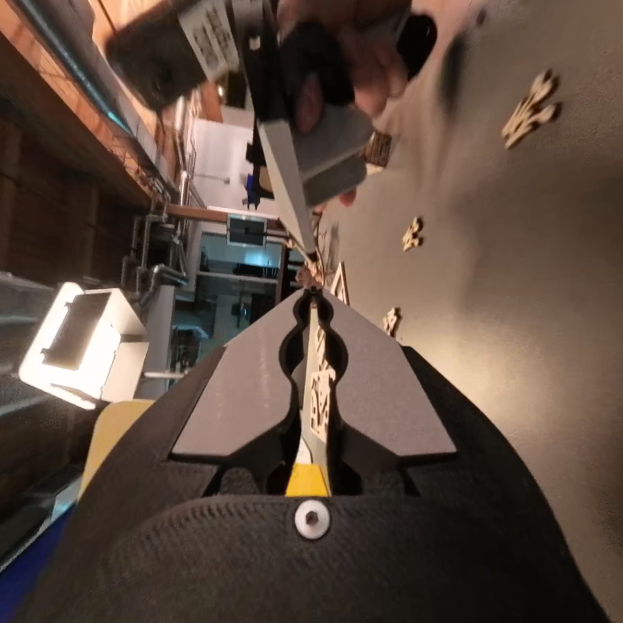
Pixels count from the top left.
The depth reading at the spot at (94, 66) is 2.9 m.
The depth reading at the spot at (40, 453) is 3.2 m.
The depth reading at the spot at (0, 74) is 2.3 m.
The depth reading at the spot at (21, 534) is 1.4 m.
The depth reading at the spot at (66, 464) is 3.6 m.
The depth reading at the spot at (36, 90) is 2.6 m.
